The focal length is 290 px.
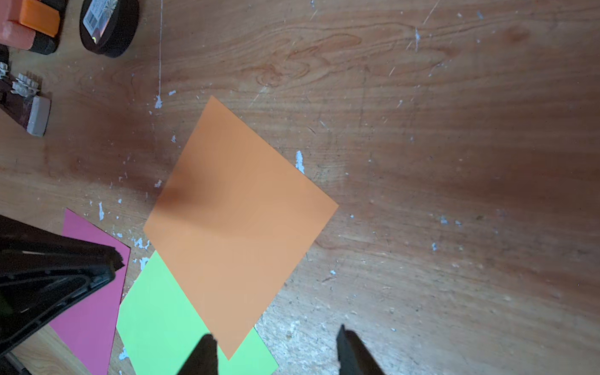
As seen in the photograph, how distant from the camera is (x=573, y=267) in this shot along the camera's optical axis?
141 millimetres

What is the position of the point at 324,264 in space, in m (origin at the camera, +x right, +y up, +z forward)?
(0.016, -0.048, 0.193)

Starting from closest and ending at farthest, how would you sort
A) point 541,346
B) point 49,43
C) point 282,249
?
point 541,346
point 282,249
point 49,43

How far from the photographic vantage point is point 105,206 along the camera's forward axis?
1.018 ft

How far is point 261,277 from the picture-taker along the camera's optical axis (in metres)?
0.214

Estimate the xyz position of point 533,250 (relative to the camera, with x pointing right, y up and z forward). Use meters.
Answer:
(0.112, -0.028, 0.148)

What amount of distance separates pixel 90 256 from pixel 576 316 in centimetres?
25.5

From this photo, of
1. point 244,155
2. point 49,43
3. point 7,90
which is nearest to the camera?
point 244,155

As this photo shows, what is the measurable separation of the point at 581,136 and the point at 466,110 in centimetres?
4.8

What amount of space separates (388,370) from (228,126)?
19.7 cm

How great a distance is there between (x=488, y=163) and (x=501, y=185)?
0.012 metres

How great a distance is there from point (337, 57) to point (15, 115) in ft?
1.660

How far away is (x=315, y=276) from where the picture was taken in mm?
195

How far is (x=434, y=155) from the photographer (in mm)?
169

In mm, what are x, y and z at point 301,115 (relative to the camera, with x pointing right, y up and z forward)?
(0, 48, 207)

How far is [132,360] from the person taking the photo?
0.898ft

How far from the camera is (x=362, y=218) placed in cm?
18.4

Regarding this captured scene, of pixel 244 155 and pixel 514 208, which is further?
pixel 244 155

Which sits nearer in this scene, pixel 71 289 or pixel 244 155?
pixel 71 289

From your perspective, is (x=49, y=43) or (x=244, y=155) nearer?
(x=244, y=155)

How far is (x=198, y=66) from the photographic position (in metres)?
0.257

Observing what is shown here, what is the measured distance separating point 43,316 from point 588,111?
297 millimetres

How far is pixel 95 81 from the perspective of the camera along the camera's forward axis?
0.335 m
